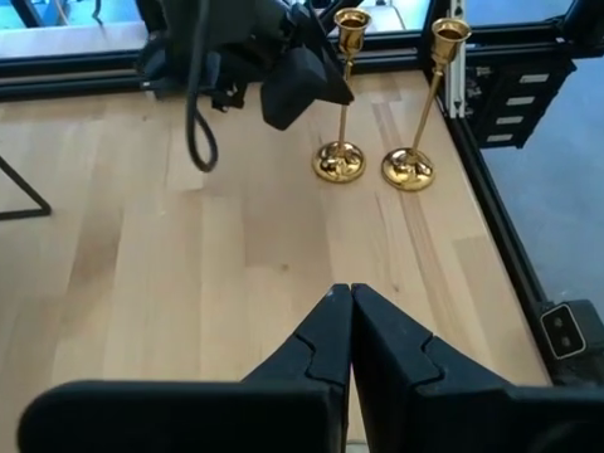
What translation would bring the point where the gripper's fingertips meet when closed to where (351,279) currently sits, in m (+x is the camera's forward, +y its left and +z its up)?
(0.326, -0.041, -0.037)

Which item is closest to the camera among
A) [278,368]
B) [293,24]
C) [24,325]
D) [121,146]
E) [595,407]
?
[595,407]

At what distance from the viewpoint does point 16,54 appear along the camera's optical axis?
2.061ft

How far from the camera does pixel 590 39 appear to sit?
2.008 feet

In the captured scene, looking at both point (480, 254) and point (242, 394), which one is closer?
point (242, 394)

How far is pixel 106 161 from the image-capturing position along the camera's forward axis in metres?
0.527

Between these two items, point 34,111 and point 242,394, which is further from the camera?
point 34,111

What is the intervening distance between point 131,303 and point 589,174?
1.727m

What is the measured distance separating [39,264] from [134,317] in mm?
132

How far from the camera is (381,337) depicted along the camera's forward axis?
0.073 metres

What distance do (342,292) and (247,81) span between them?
0.321 meters

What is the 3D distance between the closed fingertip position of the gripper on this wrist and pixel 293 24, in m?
0.306

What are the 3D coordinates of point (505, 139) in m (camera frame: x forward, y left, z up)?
(0.742, -0.375, 0.161)

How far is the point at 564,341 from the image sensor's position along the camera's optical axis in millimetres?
365

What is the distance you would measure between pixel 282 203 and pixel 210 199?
0.285 ft

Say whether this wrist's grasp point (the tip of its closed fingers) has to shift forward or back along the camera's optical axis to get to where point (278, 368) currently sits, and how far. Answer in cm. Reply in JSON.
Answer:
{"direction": "back", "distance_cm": 4.7}

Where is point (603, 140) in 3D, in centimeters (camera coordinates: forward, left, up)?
(163.7, -123.9, 35.4)

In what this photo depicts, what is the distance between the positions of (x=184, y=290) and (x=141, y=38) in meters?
0.442

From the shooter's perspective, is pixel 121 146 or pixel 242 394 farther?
pixel 121 146

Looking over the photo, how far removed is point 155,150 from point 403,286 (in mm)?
357

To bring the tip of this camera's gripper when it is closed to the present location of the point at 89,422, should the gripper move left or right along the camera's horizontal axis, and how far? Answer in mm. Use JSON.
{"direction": "left", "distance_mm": 31}

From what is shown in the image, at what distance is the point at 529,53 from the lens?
613mm

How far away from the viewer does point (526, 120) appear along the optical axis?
708 millimetres

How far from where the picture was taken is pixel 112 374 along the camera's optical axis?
385mm

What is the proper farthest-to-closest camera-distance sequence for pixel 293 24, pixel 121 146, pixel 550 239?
pixel 550 239, pixel 121 146, pixel 293 24

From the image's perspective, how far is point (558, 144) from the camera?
1625 mm

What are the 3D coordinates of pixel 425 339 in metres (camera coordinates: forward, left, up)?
(0.072, -0.022, -0.020)
